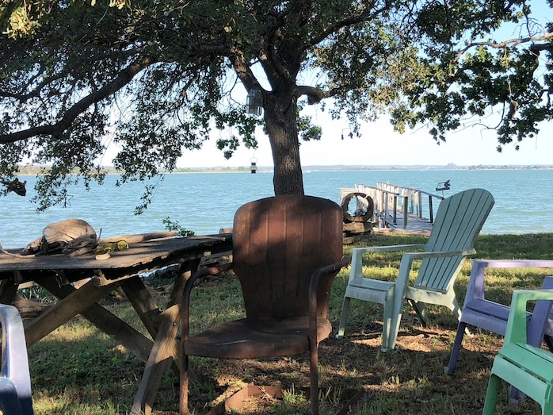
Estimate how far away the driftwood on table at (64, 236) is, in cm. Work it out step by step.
Endpoints: (23, 250), (97, 242)
True span ≈ 39.9 cm
Span in the image = √((97 - 23)² + (250 - 242)²) = 74 px
Focal length ≈ 640 px
Depth = focal length × true span / span in the image = 640 × 39.9 / 74 = 345.1 cm
